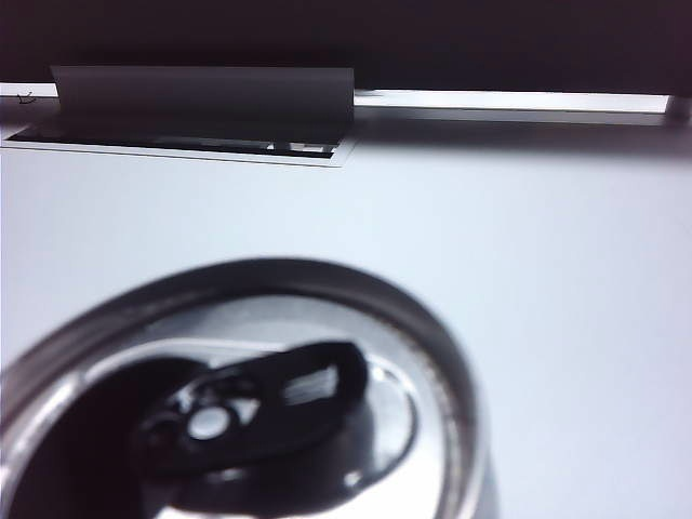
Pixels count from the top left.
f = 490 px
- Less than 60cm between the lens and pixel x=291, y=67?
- yes
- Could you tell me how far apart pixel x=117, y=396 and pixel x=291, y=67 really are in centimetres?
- 36.7cm
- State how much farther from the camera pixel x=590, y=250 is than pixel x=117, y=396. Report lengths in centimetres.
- 6.8cm
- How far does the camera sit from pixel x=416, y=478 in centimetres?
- 19.9cm
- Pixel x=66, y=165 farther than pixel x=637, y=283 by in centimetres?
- 19.1cm
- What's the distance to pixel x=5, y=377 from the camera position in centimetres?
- 24.9cm
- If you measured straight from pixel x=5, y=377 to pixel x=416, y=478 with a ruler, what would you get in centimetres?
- 20.9cm
